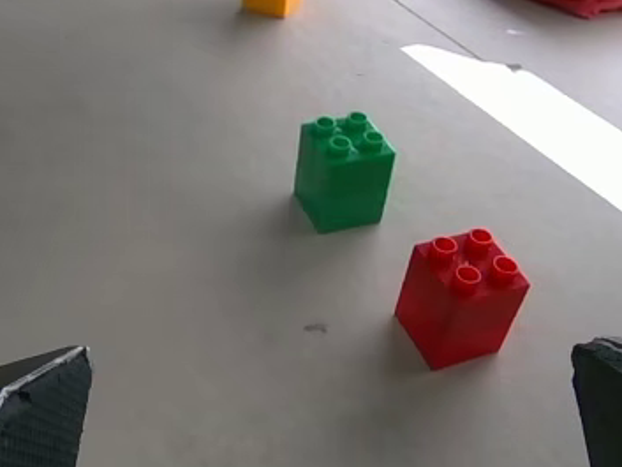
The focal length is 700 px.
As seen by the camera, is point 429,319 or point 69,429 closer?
point 69,429

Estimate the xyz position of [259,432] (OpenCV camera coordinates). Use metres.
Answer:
(-0.017, 0.066, 0.223)

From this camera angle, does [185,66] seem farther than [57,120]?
Yes

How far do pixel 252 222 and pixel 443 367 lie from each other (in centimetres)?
10.5

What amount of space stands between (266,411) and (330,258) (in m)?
0.082

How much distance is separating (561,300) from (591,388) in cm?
20.1

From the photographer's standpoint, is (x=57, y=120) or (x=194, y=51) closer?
(x=57, y=120)

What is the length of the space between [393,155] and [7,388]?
0.770 ft

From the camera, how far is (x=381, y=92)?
1.318 ft

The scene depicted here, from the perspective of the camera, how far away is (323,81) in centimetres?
40.4

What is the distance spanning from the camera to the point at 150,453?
0.213 meters

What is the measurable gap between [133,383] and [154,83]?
0.203 meters

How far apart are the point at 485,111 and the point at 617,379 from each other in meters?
0.328

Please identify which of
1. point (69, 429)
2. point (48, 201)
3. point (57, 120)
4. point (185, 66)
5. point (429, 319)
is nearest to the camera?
point (69, 429)

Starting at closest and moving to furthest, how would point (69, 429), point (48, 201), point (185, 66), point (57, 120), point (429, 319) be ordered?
1. point (69, 429)
2. point (429, 319)
3. point (48, 201)
4. point (57, 120)
5. point (185, 66)

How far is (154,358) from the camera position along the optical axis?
24.2cm

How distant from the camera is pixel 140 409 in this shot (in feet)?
0.738

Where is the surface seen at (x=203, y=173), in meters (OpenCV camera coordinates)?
(-0.051, -0.028, 0.327)

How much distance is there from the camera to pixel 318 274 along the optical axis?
0.284 metres

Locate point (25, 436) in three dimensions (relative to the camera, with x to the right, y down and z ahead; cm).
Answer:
(-3.2, 2.3, 7.4)

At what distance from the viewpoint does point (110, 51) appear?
0.405 metres

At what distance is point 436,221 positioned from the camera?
317 millimetres

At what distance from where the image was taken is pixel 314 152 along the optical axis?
0.969 ft
